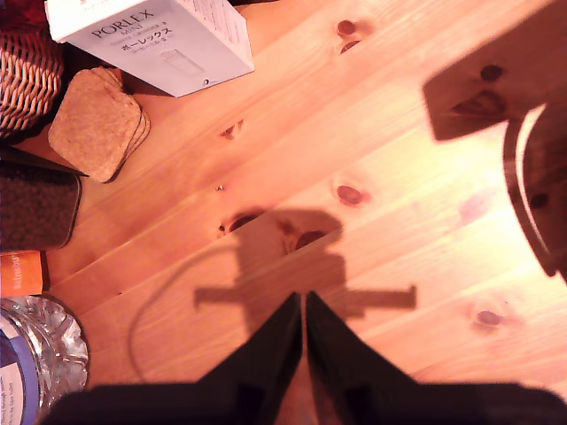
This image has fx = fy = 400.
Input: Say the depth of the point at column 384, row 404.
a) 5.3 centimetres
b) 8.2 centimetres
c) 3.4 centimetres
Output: a
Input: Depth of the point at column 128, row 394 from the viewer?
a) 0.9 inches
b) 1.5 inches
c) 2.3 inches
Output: c
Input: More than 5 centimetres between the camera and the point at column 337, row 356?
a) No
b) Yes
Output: b
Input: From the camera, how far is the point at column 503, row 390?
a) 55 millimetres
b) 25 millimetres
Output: a
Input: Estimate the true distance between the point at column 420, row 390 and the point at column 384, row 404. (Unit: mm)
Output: 6 millimetres
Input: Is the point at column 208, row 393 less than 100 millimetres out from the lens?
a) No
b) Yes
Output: b
